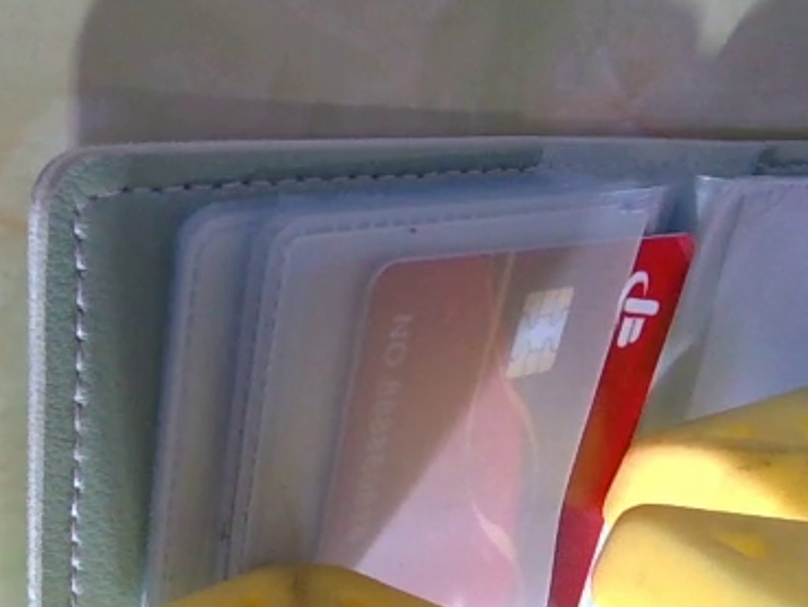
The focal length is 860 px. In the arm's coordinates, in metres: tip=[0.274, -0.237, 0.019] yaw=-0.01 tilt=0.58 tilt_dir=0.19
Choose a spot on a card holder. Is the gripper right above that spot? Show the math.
Card holder: pixel (110, 207)
Going straight down, the gripper lands at: (298, 557)
Error right in the image ≈ -0.016 m
Error up in the image ≈ 0.042 m
Image right, in the arm's axes = (cos(yaw), sin(yaw)) = (cos(-0.01), sin(-0.01)) = (1.000, -0.010)
Image up, in the arm's axes = (-sin(yaw), cos(yaw)) = (0.010, 1.000)
Move = error right × image right + error up × image up = -0.016 × (1.000, -0.010) + 0.042 × (0.010, 1.000) = (-0.016, 0.042) m
Goal = tip + move = (0.274, -0.237) + (-0.016, 0.042) = (0.258, -0.195) m
Length of the move = √((-0.016)² + 0.042²) = 0.045 m
Lined up (within 0.02 m)? 0.045 ≥ 0.02, so no
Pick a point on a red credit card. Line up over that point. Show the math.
Red credit card: pixel (666, 255)
Going straight down, the gripper lands at: (298, 557)
Error right in the image ≈ 0.053 m
Error up in the image ≈ 0.027 m
Image right, in the arm's axes = (cos(yaw), sin(yaw)) = (cos(-0.01), sin(-0.01)) = (1.000, -0.010)
Image up, in the arm's axes = (-sin(yaw), cos(yaw)) = (0.010, 1.000)
Move = error right × image right + error up × image up = 0.053 × (1.000, -0.010) + 0.027 × (0.010, 1.000) = (0.053, 0.026) m
Goal = tip + move = (0.274, -0.237) + (0.053, 0.026) = (0.327, -0.211) m
Length of the move = √(0.053² + 0.026²) = 0.059 m
Lined up before the move (within 0.02 m)? 0.059 ≥ 0.02, so no
